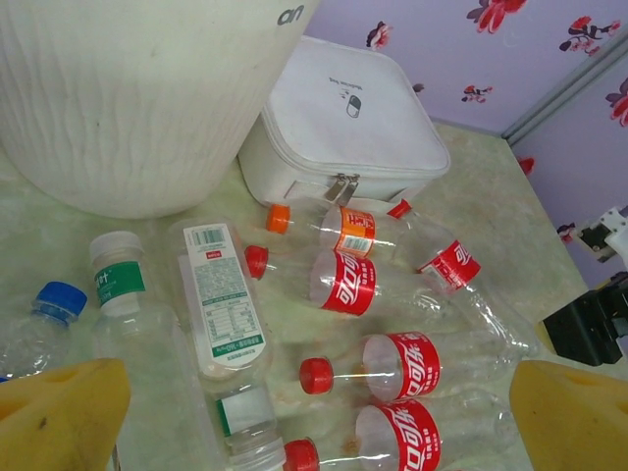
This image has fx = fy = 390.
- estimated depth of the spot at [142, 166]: 29.3 cm
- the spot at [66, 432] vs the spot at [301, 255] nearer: the spot at [66, 432]
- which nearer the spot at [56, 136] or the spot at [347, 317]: the spot at [56, 136]
